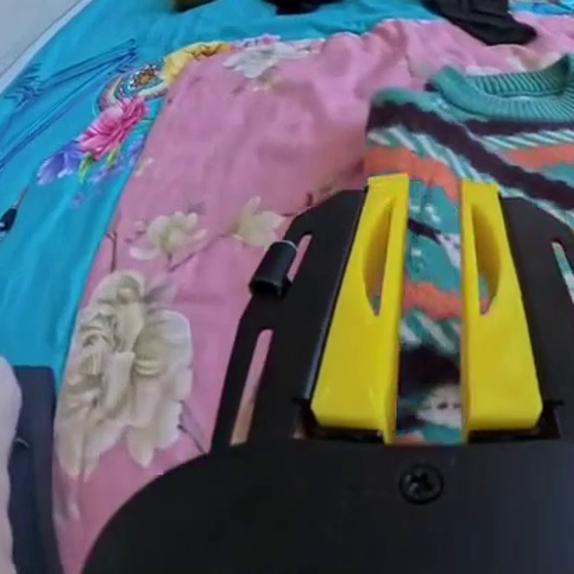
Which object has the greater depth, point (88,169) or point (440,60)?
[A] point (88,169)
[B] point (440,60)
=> A
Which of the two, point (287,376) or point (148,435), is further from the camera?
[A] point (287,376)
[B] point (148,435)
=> B
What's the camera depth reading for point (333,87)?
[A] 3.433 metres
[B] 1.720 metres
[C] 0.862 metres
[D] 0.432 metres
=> D
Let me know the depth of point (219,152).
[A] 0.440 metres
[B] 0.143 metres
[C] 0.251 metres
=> A
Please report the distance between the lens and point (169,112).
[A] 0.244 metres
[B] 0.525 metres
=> B
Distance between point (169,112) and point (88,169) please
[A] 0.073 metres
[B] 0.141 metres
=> B
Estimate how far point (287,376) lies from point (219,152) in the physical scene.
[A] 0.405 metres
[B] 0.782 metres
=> A
